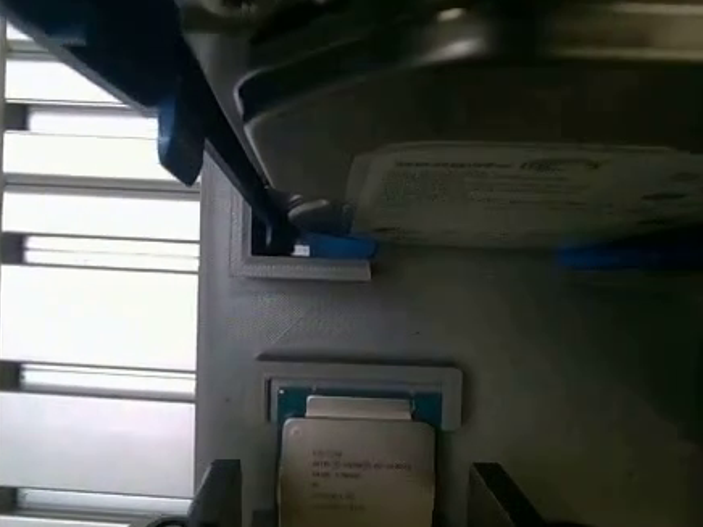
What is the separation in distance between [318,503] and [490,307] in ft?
0.241

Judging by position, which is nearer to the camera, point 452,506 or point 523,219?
point 523,219

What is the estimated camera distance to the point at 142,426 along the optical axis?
18.9 cm

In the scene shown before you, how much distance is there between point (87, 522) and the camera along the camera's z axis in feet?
0.616

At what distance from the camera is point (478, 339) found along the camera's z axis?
184 millimetres

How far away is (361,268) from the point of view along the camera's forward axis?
15.7 cm

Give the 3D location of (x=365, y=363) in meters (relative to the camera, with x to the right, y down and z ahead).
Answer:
(0.004, 0.028, 0.180)

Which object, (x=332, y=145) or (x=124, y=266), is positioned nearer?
(x=332, y=145)

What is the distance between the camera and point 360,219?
0.124 meters

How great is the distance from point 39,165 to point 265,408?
3.99 inches

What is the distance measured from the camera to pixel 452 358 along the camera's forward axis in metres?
0.184

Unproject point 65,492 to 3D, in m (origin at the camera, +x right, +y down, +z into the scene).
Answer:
(-0.090, 0.072, 0.189)

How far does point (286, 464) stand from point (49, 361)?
0.082 m

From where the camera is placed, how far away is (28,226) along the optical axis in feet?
0.617

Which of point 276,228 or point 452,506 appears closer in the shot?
point 276,228

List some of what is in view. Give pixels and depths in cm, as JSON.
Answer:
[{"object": "hard drive", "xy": [547, 195], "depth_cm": 9.2}, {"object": "cpu", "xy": [355, 485], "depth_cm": 17.0}, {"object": "grey holder", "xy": [449, 382], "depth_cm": 17.5}]

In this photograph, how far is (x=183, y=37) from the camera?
0.046 metres
